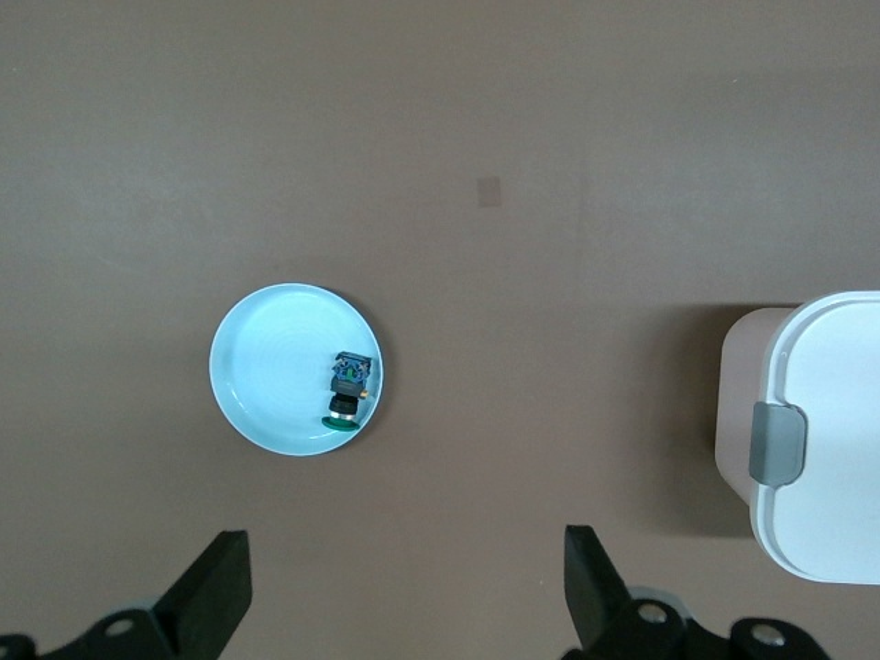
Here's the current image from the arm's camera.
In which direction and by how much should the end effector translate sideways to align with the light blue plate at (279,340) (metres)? The left-right offset of the light blue plate at (279,340) with respect to the end effector is 0.166 metres to the left.
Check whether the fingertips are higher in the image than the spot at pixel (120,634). Yes.
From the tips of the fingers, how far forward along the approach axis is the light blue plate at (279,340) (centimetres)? To be level with the light blue plate at (279,340), the gripper must still advance 40.8 centimetres.
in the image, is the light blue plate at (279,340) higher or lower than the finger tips In the image, the light blue plate at (279,340) appears higher than the finger tips.
